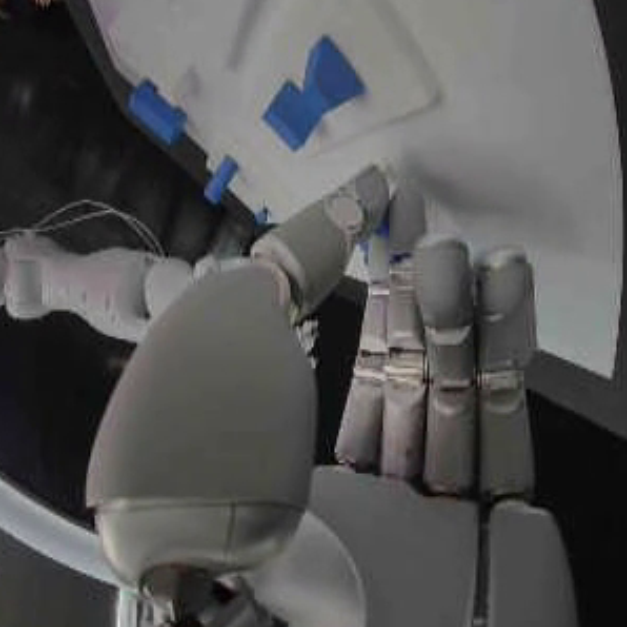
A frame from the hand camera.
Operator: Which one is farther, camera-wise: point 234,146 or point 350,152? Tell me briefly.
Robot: In this photo, of point 234,146 and point 350,152, the more distant one is point 234,146.
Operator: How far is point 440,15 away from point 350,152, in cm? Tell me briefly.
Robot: The distance of point 440,15 from point 350,152 is about 8.4 centimetres.
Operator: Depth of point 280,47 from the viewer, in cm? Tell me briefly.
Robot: Looking through the camera, point 280,47 is about 9.5 centimetres away.
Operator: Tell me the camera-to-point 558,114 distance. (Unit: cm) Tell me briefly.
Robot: Point 558,114 has a depth from the camera of 5.5 centimetres.
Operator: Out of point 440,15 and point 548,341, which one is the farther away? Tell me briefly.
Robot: Given point 440,15 and point 548,341, the farther one from the lens is point 548,341.
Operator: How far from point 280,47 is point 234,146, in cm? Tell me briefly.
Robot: The estimated distance from point 280,47 to point 234,146 is 15.0 centimetres.
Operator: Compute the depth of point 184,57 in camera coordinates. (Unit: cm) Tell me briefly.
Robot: In camera coordinates, point 184,57 has a depth of 14.6 centimetres.
